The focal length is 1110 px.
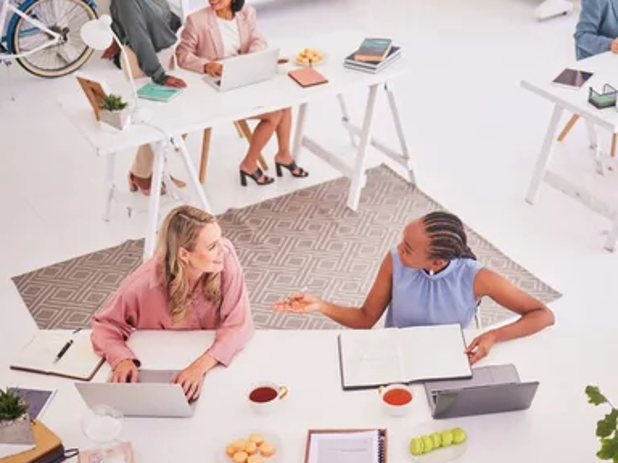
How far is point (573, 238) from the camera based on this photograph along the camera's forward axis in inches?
202

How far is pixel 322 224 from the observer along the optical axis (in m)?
5.36

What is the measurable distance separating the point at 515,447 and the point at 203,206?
2528 millimetres

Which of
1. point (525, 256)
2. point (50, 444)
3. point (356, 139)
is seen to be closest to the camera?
point (50, 444)

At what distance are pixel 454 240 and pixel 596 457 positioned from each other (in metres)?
0.77

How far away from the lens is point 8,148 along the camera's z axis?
6.21m

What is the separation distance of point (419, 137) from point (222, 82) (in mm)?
1467

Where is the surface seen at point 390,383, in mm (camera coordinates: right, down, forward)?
(229, 429, 3121)

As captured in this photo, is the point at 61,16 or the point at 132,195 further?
the point at 61,16

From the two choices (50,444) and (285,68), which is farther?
(285,68)

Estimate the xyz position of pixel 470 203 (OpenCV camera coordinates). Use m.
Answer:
(0.80, -0.14, 5.44)

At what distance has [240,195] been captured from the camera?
5655mm

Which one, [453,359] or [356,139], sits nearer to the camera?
[453,359]

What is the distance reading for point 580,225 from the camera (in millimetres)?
5215

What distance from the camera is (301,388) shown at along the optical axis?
3140 mm

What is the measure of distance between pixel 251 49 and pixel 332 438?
2882 mm

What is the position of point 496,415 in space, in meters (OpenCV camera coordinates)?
(0.51, 0.50, 3.00)

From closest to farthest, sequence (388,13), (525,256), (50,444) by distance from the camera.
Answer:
1. (50,444)
2. (525,256)
3. (388,13)

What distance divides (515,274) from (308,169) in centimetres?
144

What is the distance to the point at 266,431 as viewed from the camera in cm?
299

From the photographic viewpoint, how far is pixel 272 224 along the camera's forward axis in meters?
5.39

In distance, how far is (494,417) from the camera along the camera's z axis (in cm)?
299

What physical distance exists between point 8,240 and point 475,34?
3.46 meters
